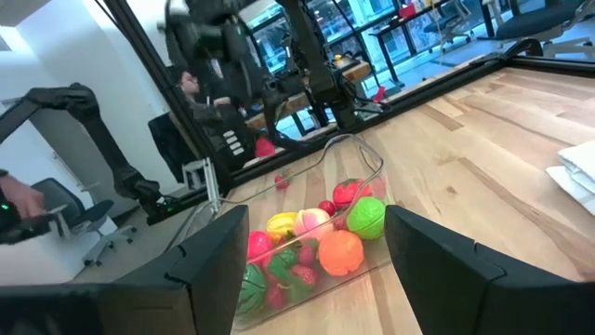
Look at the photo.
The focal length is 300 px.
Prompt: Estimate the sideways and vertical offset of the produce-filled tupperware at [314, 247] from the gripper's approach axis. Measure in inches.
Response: right: 0.3 inches; down: 5.1 inches

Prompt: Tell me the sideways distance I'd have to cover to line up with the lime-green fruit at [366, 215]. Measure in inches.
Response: right: 2.4 inches

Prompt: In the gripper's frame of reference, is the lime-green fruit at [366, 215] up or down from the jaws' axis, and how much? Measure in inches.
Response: down: 3.9 inches

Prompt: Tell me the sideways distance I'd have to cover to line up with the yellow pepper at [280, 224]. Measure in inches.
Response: left: 1.2 inches

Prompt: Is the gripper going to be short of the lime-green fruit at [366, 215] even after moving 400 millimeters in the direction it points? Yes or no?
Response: no

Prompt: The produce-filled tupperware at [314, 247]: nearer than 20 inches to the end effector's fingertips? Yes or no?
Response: yes

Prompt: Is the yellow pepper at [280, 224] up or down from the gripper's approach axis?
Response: down

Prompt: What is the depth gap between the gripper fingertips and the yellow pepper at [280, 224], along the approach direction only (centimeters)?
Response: 22.9 centimeters

